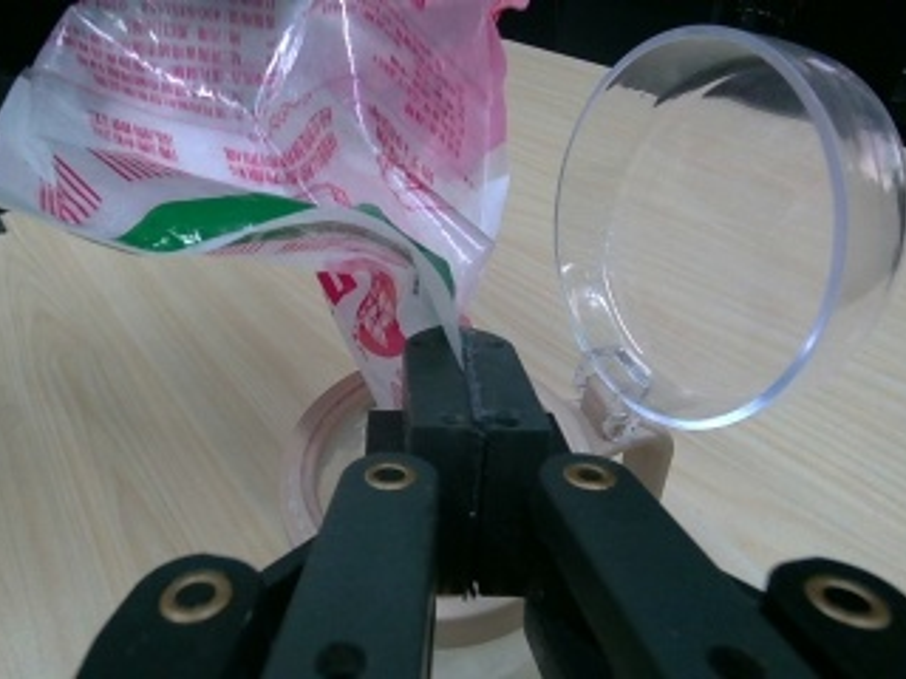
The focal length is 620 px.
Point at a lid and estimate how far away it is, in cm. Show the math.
Position in the image: (734, 182)
Edges: (556, 227), (904, 227)
Apparent span = 904 - 556 = 348 px
Real span: about 7.6 cm
Depth = focal length * real span / apparent span = 620 * 7.6 / 348 = 13.5 cm
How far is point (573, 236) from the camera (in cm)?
16.2
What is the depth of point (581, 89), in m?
0.55
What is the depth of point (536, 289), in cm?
34.6
